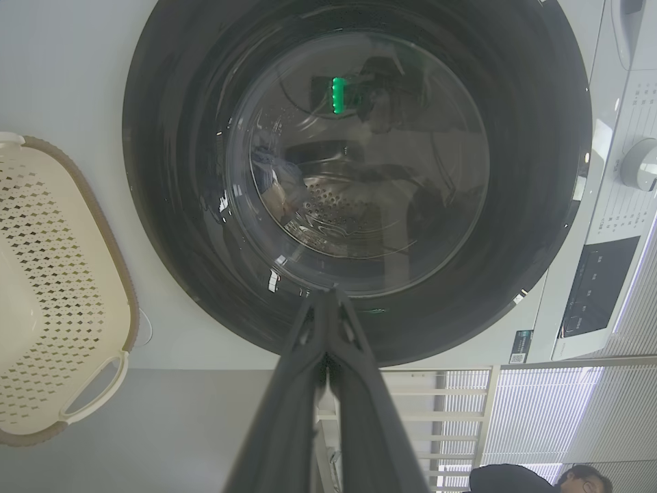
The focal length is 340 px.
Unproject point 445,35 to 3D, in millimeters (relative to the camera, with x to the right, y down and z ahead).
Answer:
(109, -194, 309)

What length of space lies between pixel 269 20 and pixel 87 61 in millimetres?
213

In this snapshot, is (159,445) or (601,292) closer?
(601,292)

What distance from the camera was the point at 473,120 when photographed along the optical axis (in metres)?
0.346

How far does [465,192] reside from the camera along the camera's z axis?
0.376 m

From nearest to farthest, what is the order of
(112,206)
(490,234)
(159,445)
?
(490,234), (112,206), (159,445)

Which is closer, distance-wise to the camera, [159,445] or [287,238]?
[287,238]

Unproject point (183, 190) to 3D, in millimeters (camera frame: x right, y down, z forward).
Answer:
(-165, -64, 391)

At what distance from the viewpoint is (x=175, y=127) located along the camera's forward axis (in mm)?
362

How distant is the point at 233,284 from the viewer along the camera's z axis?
1.401 feet

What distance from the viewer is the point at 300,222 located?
426 millimetres

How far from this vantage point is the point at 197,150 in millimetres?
377

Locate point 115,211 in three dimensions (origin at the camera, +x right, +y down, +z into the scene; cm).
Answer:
(-27.9, -4.6, 44.4)

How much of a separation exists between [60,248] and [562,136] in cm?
61.4

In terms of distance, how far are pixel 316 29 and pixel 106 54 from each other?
0.229 m

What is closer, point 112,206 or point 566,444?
point 112,206

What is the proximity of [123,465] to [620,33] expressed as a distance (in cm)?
97.6

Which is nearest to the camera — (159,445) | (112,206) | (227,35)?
(227,35)

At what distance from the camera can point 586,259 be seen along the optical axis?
1.347 feet

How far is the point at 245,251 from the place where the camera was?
1.399ft

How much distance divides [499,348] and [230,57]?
505 mm

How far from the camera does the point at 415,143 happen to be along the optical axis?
1.209 ft

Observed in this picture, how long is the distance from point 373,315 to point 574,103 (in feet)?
1.013
